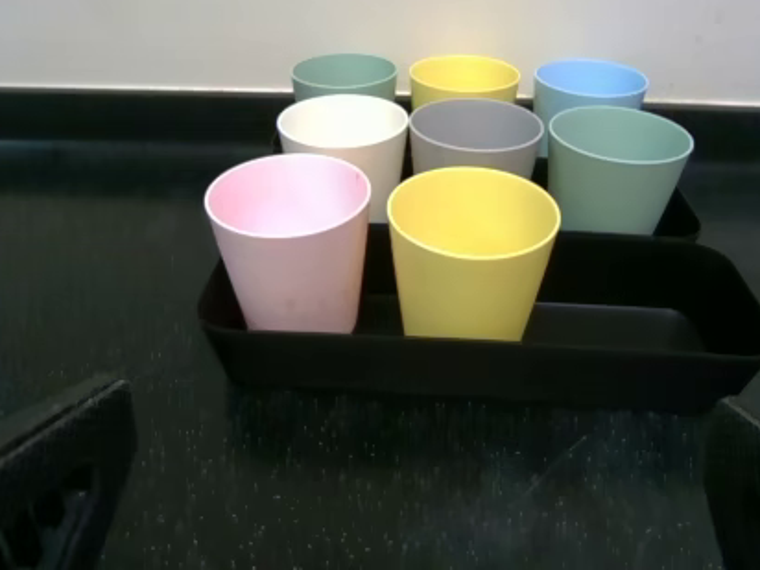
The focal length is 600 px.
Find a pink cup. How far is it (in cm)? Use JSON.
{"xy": [290, 242], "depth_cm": 26.6}
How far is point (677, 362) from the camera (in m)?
0.27
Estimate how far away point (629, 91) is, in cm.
47.7
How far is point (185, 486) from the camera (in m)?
0.26
